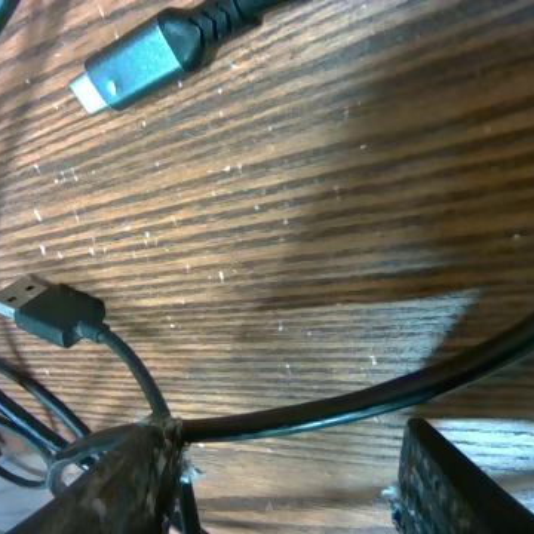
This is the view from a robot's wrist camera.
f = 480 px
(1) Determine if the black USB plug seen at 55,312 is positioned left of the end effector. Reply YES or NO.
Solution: YES
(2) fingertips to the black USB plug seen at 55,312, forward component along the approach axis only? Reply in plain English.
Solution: To be level with the black USB plug seen at 55,312, the gripper must still advance 0.040 m.
